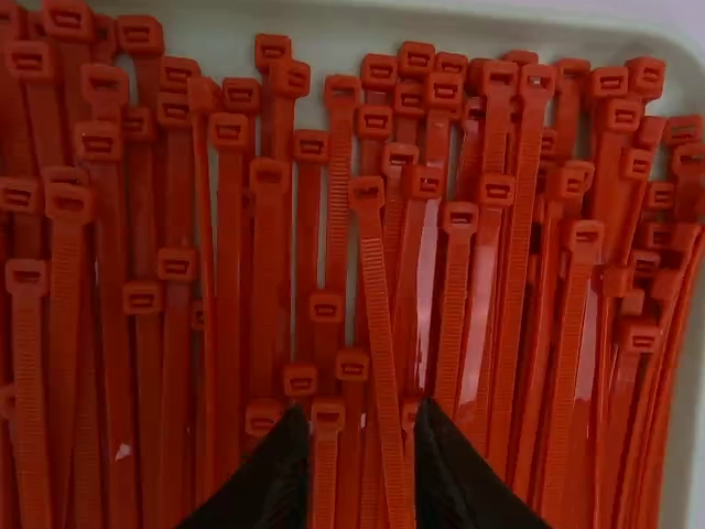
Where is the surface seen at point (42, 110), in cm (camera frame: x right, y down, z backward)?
(-7.4, -3.7, -9.9)

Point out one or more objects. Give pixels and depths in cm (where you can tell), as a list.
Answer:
- tray [320,39]: 11.1 cm
- red cable ties [376,274]

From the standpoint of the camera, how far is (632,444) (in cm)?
13.1

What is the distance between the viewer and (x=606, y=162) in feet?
0.394

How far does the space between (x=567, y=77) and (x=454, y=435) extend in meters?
0.105

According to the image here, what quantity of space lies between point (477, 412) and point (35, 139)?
0.437 ft

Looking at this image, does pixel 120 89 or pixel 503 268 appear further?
pixel 503 268

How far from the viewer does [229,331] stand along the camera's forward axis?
0.112 meters

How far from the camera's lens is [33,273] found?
101mm

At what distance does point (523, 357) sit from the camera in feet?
0.411

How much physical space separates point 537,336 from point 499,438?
0.033m

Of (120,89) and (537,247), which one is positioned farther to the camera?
(537,247)

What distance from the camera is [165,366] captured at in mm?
111

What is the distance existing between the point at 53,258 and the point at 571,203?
0.437 feet

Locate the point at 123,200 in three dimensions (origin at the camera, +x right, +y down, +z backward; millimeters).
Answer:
(-59, -17, -105)

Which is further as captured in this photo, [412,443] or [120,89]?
[412,443]

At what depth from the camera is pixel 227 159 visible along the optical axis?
107 millimetres

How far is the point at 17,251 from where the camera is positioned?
101 mm
